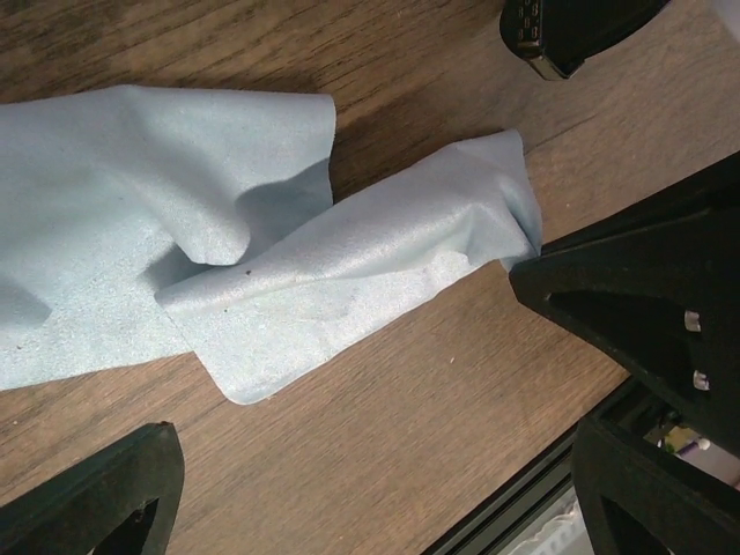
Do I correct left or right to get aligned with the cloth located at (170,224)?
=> Left!
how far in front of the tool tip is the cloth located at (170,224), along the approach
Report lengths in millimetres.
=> Roughly 43 mm ahead of the tips.
